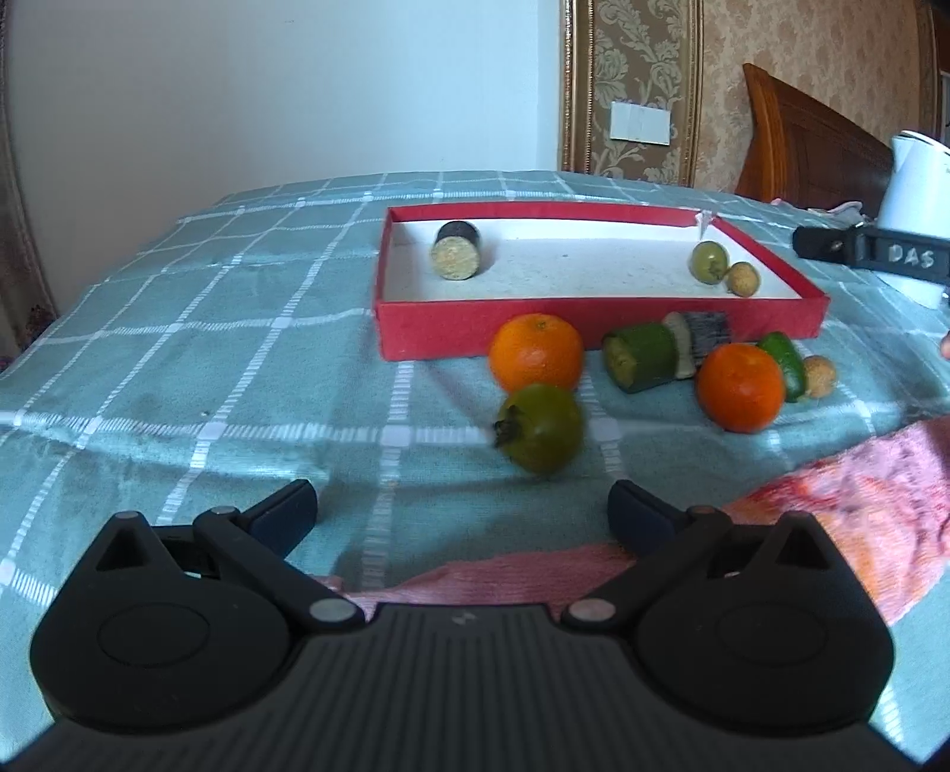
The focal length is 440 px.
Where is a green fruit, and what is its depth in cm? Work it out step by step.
Position in the image: (539, 427)
Endpoints: (501, 407), (580, 447)
Apparent span = √((580 − 501)² + (447 − 407)²) = 89 px
Real span ≈ 3.3 cm
Depth = focal length × real span / apparent span = 440 × 3.3 / 89 = 16.3 cm
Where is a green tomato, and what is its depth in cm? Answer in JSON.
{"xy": [711, 258], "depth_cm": 29.9}
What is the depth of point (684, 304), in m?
0.217
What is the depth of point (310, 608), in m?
0.061
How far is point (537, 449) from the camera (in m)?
0.155
